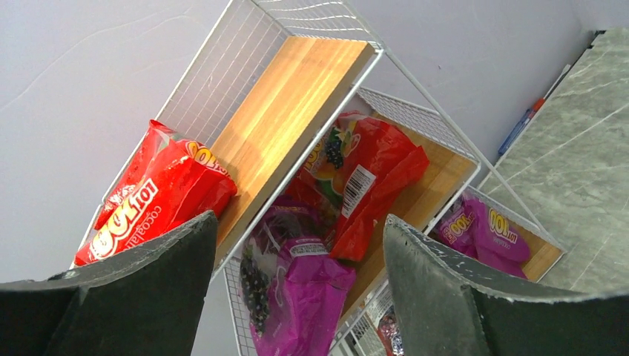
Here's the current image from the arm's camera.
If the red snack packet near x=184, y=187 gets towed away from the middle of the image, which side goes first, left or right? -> Left
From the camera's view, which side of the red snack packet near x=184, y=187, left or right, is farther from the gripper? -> Left
